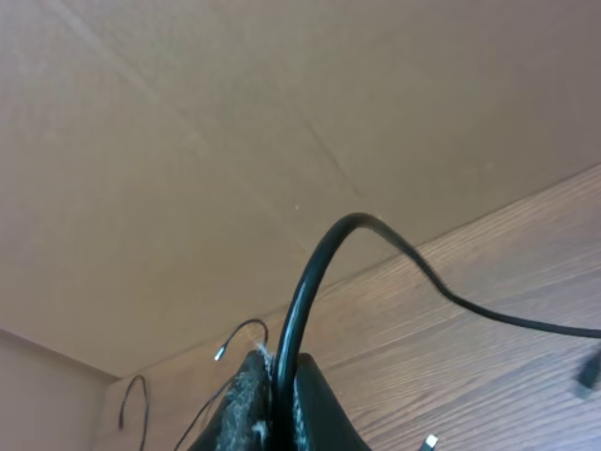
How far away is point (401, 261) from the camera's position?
76.7cm

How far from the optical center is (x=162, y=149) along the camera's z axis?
578mm

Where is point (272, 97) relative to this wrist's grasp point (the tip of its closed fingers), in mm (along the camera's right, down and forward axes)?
(-35, -204, 440)

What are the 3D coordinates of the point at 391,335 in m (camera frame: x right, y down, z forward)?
(0.154, 0.186, 0.694)

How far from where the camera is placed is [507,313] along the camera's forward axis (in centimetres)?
60.5

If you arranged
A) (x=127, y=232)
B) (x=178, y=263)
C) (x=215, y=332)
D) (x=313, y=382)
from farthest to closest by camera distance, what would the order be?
1. (x=215, y=332)
2. (x=178, y=263)
3. (x=127, y=232)
4. (x=313, y=382)

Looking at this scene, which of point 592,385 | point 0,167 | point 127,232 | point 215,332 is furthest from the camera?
point 215,332

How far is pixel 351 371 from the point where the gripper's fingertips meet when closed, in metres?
0.65

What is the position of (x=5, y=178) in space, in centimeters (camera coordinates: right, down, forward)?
(-44.4, -7.1, 59.4)

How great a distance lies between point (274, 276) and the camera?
0.80 meters

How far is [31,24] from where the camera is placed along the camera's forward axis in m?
0.46

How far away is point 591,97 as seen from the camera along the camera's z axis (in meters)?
0.57

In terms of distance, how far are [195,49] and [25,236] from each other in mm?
455

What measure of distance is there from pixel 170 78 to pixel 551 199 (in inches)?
23.98

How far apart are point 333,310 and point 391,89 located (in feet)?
1.41

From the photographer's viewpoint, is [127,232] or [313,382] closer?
[313,382]

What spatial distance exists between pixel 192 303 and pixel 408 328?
0.44 meters

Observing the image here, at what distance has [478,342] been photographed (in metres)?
0.61

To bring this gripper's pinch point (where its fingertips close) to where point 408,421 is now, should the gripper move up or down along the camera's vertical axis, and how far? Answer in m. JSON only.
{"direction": "down", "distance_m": 0.255}

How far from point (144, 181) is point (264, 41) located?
0.917 feet

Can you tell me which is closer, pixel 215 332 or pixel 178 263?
pixel 178 263

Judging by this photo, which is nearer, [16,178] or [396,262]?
[16,178]

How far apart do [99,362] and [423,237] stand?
82.3 centimetres

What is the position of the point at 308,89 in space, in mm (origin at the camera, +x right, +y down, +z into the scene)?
(10, -178, 531)

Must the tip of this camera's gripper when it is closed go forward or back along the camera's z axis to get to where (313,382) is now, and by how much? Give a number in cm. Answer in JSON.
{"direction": "back", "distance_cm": 1.8}

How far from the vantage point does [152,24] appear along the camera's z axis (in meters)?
0.46

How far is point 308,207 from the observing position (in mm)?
676
